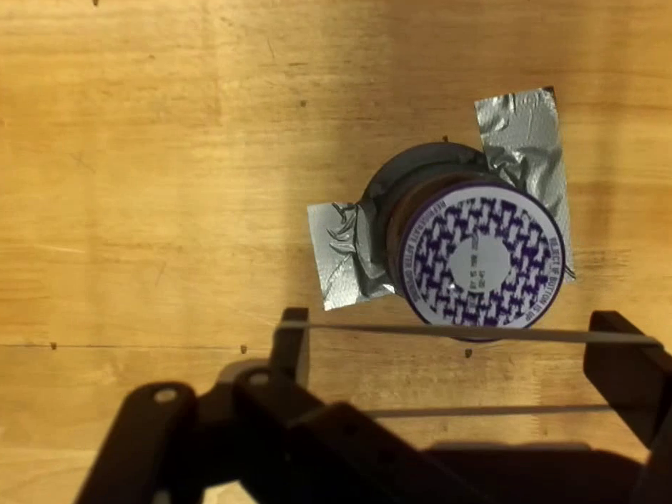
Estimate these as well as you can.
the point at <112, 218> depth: 0.36 metres
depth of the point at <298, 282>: 0.36 metres
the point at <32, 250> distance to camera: 0.36 metres
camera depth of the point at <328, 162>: 0.34 metres
